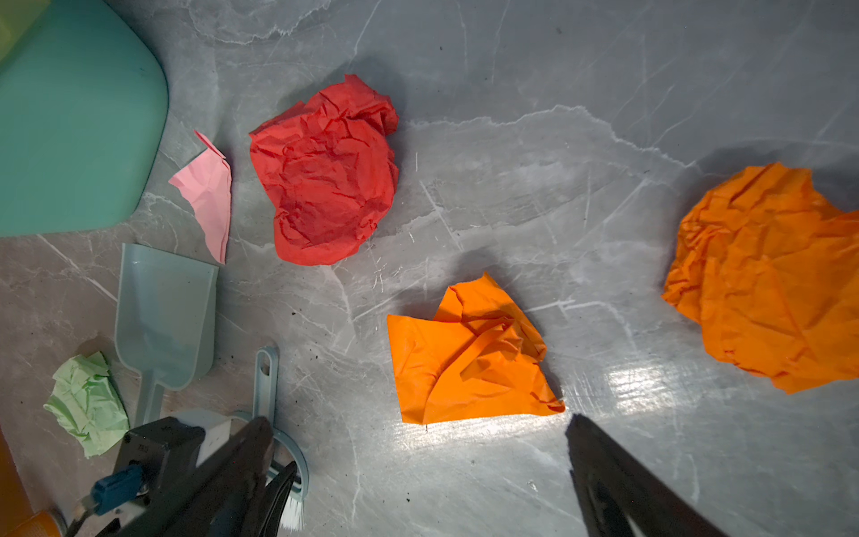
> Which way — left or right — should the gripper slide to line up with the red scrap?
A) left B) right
A) left
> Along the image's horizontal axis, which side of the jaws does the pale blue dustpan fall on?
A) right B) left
B) left
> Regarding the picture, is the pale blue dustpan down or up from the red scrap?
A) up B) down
B) down
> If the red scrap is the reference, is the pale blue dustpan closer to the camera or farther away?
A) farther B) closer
A) farther
